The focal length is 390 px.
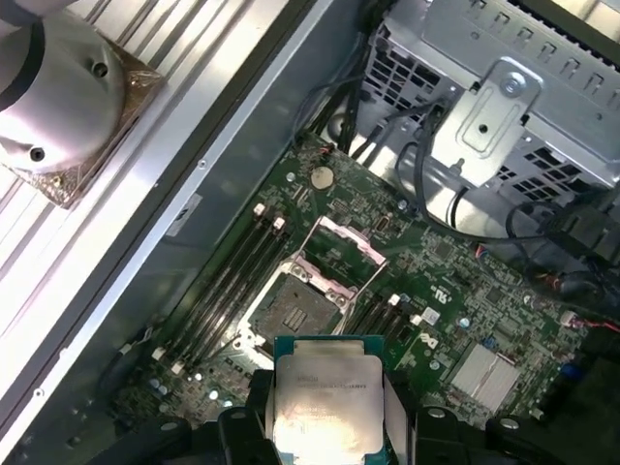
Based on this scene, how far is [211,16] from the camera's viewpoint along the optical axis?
375 millimetres

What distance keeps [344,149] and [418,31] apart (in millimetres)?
117

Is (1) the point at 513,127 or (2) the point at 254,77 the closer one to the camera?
(2) the point at 254,77

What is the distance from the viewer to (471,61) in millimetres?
261

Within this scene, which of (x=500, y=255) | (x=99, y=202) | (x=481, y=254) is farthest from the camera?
(x=99, y=202)

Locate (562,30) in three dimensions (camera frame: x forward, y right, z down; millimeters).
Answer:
(259, 174, -141)

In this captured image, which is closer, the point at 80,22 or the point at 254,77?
the point at 254,77

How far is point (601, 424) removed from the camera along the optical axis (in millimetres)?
266

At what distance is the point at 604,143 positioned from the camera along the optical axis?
256 mm

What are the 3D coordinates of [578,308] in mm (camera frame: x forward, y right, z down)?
(324, 231, 61)

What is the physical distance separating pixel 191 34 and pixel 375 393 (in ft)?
1.217

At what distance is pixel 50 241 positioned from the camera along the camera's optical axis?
0.367 meters

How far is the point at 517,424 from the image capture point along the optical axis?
0.104 meters

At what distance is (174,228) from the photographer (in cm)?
22.9

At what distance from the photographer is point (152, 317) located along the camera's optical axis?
0.314 metres

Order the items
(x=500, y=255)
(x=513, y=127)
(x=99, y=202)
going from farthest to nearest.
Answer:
(x=99, y=202) > (x=500, y=255) > (x=513, y=127)

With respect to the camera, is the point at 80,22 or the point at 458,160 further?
the point at 80,22

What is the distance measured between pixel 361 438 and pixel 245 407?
6.2cm

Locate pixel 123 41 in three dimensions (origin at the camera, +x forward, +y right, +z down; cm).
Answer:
(37.4, -18.1, -19.2)

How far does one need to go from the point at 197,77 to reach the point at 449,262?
295 millimetres

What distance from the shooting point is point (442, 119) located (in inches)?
10.58

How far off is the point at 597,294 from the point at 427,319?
141mm

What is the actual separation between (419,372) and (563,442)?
240 mm
